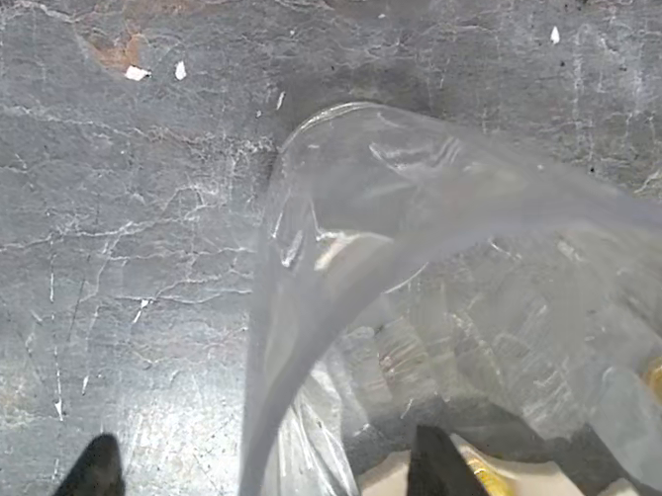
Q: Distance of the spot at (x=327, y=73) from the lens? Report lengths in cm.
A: Estimated at 21.1 centimeters.
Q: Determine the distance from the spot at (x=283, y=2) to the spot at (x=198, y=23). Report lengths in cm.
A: They're about 2.8 centimeters apart.
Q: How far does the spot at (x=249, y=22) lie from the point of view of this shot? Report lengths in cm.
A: The depth is 20.2 centimeters.
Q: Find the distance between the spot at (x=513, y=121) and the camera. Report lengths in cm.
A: About 22.7 centimeters.
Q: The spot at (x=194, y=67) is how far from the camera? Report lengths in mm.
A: The depth is 204 millimeters.
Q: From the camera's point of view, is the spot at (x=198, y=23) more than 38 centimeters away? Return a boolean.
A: False
